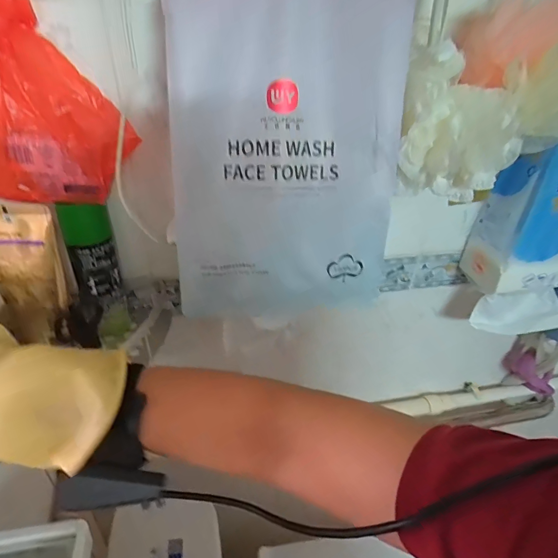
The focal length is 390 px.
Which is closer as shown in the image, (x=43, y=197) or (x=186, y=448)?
(x=186, y=448)

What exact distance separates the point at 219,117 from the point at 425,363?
652mm

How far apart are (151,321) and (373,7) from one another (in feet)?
1.300

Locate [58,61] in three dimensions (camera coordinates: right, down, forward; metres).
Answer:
(-0.194, -0.191, 0.339)

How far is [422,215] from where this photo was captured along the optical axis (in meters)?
0.580

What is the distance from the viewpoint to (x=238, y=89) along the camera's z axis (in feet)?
1.145

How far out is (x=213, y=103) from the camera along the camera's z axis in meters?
0.348

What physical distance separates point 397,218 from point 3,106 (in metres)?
0.496

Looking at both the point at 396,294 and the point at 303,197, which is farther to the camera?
the point at 396,294

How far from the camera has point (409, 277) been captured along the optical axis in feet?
2.084

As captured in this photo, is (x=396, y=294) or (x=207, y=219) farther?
(x=396, y=294)

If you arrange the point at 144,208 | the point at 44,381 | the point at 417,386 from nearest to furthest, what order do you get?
1. the point at 44,381
2. the point at 144,208
3. the point at 417,386

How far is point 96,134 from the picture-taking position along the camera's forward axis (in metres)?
0.352

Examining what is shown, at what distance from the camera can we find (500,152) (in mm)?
365

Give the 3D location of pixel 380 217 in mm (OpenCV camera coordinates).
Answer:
(105, -64, 403)

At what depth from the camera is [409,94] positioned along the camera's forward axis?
0.352m

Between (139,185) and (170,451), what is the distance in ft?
0.947

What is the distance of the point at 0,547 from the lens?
0.391 metres

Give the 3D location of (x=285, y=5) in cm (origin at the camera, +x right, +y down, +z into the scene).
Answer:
(0.6, -23.7, 33.4)

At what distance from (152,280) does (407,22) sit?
0.394 metres

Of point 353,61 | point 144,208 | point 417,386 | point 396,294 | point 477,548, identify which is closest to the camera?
point 477,548

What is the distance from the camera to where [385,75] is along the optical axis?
348 mm

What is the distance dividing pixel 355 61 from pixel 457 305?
476mm
